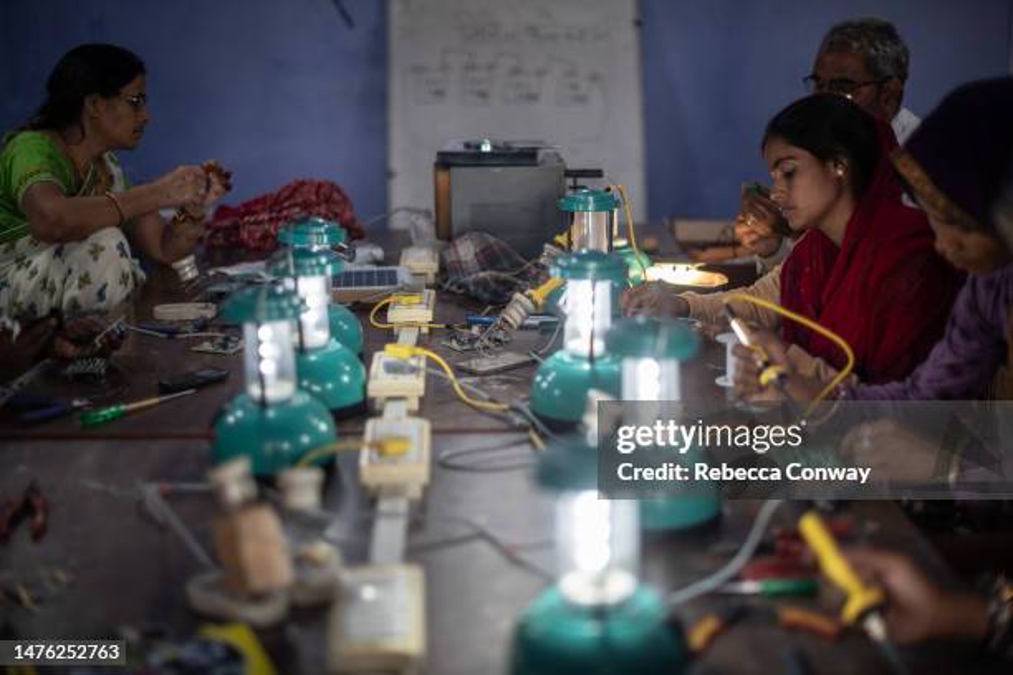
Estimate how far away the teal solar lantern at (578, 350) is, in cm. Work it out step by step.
Edges: (600, 251), (566, 428)
Real size ≈ 29.2 cm
Size in pixels = sqrt((600 - 566)^2 + (428 - 251)^2) = 180 px
Focal length ≈ 1050 px
Depth = focal length * real size / size in pixels = 1050 * 29.2 / 180 = 170.3 cm
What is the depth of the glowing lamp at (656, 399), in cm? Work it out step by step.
Edges: (650, 316), (674, 530)
Real size ≈ 27.9 cm
Size in pixels = sqrt((674 - 650)^2 + (530 - 316)^2) = 215 px
Depth = focal length * real size / size in pixels = 1050 * 27.9 / 215 = 136.3 cm
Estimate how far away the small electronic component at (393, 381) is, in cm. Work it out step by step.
Edges: (380, 350), (380, 408)
Real size ≈ 10.0 cm
Size in pixels = 408 - 350 = 58 px
Depth = focal length * real size / size in pixels = 1050 * 10.0 / 58 = 181.0 cm
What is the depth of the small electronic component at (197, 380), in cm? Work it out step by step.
Edges: (157, 386), (228, 374)
Real size ≈ 13.5 cm
Size in pixels = sqrt((228 - 157)^2 + (386 - 374)^2) = 72 px
Depth = focal length * real size / size in pixels = 1050 * 13.5 / 72 = 196.9 cm
